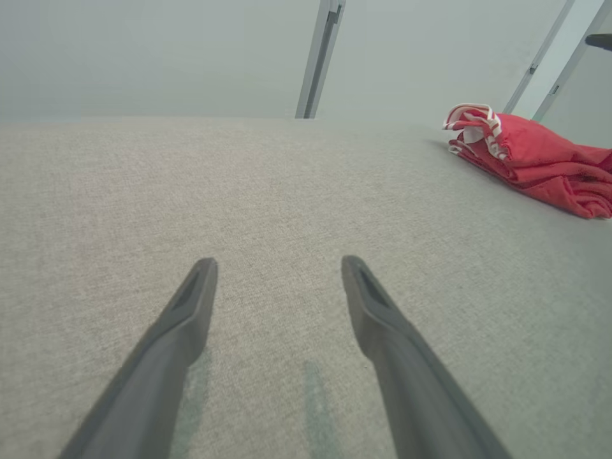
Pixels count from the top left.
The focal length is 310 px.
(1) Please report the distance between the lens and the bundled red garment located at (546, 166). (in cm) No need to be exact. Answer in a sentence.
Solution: The range from the camera to the bundled red garment located at (546, 166) is 38 centimeters.
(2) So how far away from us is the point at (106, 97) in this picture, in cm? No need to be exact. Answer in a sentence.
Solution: The distance from the camera to the point at (106, 97) is 51 centimeters.
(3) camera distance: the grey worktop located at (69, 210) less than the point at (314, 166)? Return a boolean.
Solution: True
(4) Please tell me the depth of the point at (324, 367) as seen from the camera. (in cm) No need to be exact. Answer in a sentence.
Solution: The point at (324, 367) sits 14 centimeters from the camera.
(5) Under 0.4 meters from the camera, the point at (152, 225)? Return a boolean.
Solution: True
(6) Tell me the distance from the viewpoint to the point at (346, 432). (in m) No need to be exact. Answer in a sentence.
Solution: The range from the camera to the point at (346, 432) is 0.12 meters.
